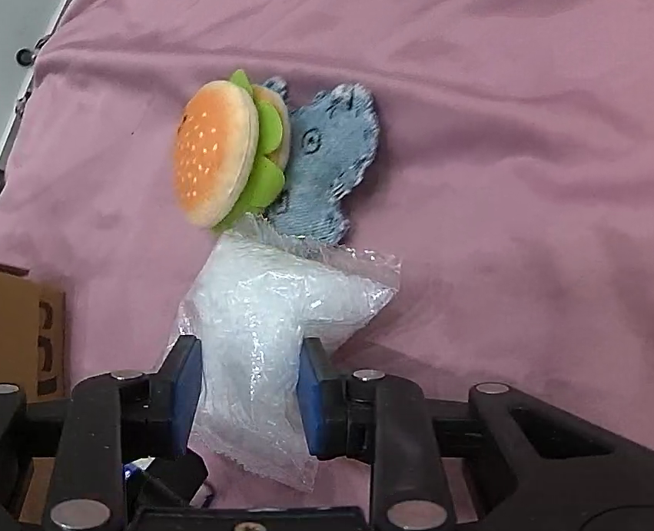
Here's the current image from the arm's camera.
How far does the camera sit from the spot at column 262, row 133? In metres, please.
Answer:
0.179 m
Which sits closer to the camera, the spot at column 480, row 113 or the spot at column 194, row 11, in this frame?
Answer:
the spot at column 480, row 113
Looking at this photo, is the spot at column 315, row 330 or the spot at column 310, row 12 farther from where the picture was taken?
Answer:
the spot at column 310, row 12
